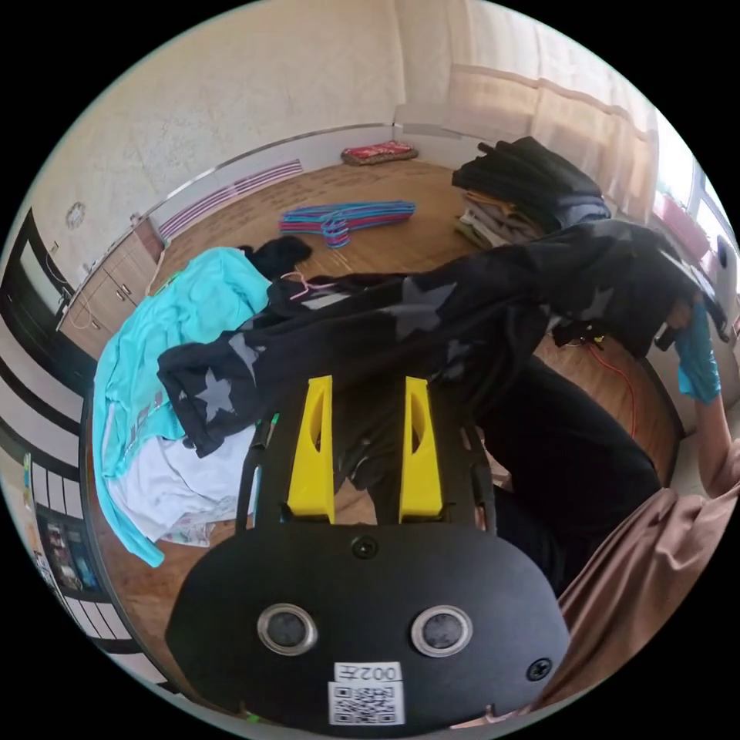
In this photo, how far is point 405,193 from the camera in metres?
0.862

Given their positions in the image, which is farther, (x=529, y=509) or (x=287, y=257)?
(x=287, y=257)

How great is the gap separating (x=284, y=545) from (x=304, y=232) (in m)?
0.896

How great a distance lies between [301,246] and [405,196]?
678 millimetres

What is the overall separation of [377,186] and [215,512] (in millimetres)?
1596

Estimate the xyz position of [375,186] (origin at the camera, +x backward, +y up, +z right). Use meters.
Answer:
(-0.963, 1.084, 0.015)

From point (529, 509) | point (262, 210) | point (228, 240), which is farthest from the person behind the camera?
point (262, 210)

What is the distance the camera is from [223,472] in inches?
10.99

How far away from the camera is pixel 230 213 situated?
111.0 cm

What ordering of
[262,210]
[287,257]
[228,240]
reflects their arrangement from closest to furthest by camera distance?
[287,257]
[228,240]
[262,210]

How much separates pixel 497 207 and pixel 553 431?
56.7 cm

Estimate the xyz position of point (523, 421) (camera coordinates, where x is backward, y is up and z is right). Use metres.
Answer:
(-0.272, -0.066, 0.220)

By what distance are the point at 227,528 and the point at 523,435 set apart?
1.207 meters

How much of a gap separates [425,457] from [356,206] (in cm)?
83.8

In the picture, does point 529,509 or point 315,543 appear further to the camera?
point 529,509

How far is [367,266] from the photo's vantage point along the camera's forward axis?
534 mm

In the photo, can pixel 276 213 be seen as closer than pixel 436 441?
No

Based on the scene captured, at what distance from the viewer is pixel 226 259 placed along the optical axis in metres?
0.438

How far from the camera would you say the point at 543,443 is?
237 mm

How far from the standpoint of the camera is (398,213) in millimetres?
636

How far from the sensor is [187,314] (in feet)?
1.309

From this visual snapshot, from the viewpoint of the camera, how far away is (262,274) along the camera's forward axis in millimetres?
519

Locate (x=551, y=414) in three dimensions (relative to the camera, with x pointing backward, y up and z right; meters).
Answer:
(-0.241, -0.053, 0.248)
